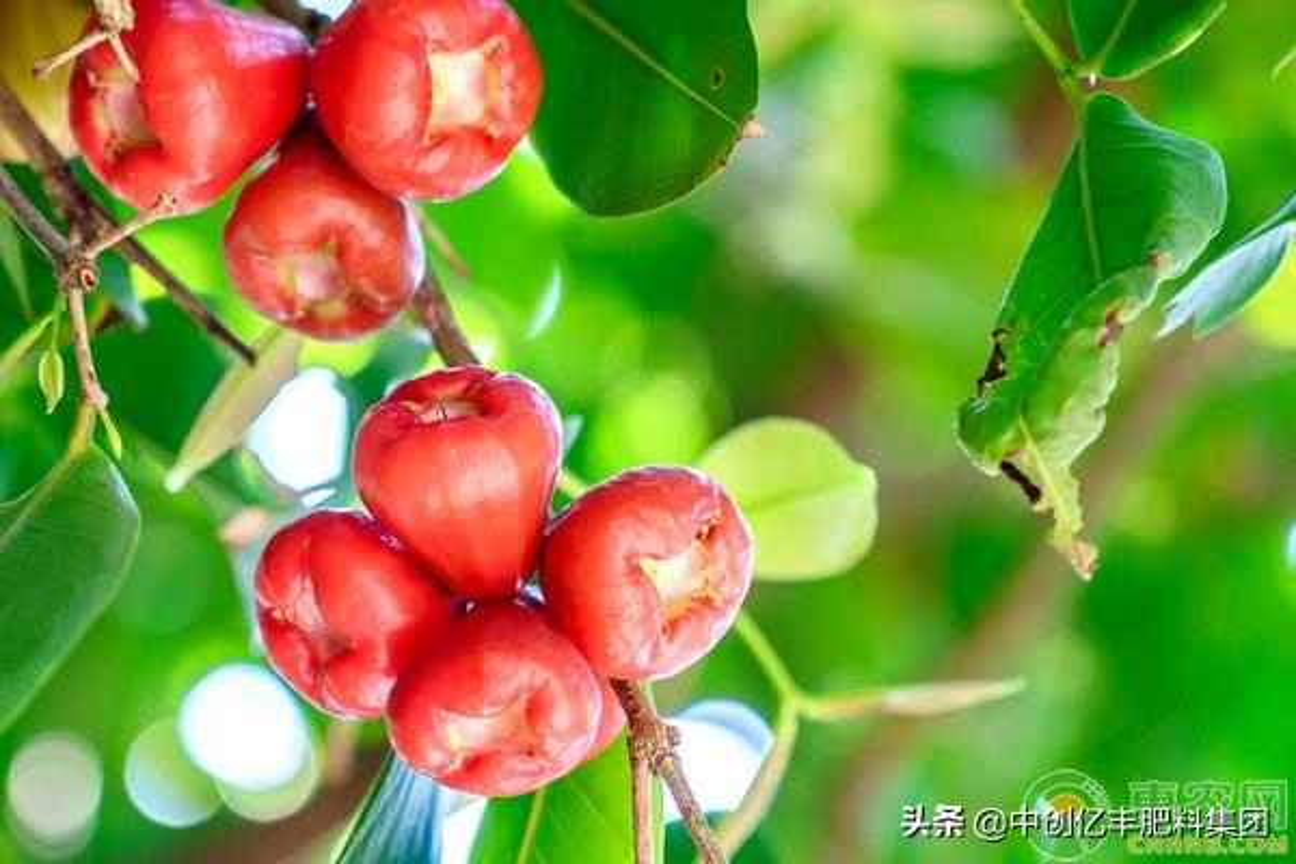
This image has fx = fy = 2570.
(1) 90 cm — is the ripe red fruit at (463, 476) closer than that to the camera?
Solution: yep
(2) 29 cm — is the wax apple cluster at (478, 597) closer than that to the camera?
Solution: nope
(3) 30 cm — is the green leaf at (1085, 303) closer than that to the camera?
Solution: nope
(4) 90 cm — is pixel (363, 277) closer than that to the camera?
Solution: yep
